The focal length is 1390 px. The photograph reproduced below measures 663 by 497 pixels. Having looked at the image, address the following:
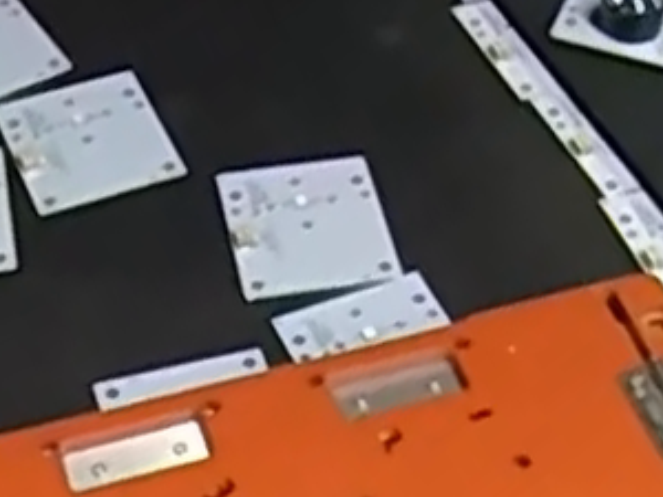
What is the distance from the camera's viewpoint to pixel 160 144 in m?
0.408

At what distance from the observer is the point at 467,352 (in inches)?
12.50

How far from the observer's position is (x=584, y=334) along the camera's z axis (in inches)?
12.71

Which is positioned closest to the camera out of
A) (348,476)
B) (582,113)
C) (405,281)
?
(348,476)

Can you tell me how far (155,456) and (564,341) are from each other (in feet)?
0.321

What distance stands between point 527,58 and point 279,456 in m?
0.194

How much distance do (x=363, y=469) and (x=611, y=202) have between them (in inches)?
5.68

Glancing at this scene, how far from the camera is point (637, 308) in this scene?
1.078 feet

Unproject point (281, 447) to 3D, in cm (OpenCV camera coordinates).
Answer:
(-1.1, 4.3, 29.5)

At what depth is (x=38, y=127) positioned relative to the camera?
41.2 centimetres

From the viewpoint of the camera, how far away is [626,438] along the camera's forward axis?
0.990 ft

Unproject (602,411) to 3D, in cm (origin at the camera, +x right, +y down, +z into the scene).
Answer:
(6.0, 3.6, 30.6)

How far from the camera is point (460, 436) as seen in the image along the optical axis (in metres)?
0.301

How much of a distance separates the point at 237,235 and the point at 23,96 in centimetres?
8.4

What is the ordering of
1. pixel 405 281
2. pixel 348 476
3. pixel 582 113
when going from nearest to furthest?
pixel 348 476
pixel 405 281
pixel 582 113

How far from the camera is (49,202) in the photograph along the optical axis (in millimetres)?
391

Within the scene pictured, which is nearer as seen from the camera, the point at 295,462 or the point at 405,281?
the point at 295,462

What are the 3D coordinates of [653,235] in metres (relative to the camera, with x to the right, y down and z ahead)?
(0.092, -0.004, 0.395)

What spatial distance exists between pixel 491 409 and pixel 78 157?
0.161 metres

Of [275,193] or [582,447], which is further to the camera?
[275,193]

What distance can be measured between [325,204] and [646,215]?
0.093 m

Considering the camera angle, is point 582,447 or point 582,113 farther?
point 582,113

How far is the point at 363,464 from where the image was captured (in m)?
0.294
